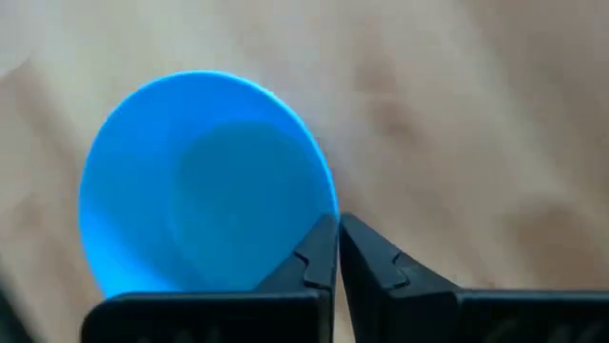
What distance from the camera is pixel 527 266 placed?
0.152m

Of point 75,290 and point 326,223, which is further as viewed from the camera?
point 75,290

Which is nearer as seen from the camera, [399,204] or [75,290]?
[399,204]

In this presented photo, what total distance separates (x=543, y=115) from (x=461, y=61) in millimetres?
47

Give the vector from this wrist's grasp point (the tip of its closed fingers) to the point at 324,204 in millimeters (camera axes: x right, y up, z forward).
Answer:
(-3, 4, 34)

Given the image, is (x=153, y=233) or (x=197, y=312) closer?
(x=197, y=312)

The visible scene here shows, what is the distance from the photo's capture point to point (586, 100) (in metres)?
0.142

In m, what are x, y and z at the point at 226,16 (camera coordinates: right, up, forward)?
(-0.044, 0.083, 0.162)

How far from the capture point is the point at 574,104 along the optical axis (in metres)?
0.143

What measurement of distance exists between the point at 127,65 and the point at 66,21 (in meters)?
0.048

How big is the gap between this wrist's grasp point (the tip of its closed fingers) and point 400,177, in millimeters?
61

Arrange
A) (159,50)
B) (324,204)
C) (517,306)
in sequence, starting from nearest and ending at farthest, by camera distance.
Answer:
(517,306), (324,204), (159,50)

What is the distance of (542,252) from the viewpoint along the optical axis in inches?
5.91

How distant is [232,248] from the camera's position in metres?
0.157

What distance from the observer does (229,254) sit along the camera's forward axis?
15.7 centimetres

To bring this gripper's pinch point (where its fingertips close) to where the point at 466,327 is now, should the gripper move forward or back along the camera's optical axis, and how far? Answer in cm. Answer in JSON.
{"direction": "back", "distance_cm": 7.3}

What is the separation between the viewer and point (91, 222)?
130mm

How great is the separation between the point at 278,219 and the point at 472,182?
0.319 ft

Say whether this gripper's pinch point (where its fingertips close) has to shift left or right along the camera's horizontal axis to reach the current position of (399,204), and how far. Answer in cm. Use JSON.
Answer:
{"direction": "right", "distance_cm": 3.5}

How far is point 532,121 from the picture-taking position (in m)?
0.146

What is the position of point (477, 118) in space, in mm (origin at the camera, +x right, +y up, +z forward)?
(81, 27, 149)

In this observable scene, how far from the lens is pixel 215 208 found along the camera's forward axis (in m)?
0.157

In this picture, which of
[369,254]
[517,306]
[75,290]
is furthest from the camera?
[75,290]

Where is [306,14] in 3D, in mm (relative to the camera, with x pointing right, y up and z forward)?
(-1, 81, 156)

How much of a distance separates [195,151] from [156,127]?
0.022 meters

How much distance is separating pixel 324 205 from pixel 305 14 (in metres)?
0.097

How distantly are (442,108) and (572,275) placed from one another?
10.3cm
